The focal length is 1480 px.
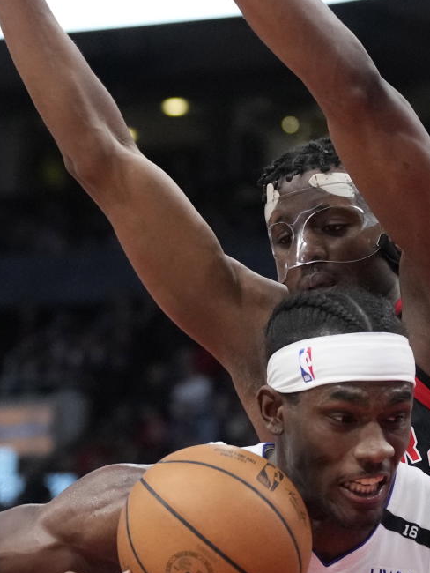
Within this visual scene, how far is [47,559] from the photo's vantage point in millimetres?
2767

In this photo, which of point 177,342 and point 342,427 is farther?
point 177,342

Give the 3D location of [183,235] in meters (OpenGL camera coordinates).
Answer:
(-0.08, 0.13, -3.81)

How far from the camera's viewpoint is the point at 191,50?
61.0 feet

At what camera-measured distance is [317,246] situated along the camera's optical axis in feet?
11.7

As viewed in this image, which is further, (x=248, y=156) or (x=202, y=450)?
(x=248, y=156)

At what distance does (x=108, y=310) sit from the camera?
20831mm

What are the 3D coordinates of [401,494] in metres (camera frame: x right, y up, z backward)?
(0.38, -0.43, -3.05)

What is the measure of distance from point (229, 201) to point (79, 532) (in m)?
17.0

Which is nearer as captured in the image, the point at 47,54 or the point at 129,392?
the point at 47,54

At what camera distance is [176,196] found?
12.5 feet

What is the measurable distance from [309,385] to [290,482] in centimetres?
22

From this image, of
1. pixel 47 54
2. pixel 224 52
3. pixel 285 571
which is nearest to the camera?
pixel 285 571

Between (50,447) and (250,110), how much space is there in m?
5.89

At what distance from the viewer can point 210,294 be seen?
3793mm

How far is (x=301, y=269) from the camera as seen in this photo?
3.55 meters

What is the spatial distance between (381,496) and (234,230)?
16.1 metres

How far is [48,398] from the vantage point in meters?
18.9

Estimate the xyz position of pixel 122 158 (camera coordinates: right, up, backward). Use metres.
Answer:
(-0.24, 0.33, -3.83)

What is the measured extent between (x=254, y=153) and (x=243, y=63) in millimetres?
2048

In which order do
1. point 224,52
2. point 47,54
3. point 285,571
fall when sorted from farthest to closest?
1. point 224,52
2. point 47,54
3. point 285,571

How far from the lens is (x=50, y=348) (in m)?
20.6

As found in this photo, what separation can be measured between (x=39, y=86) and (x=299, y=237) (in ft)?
2.58
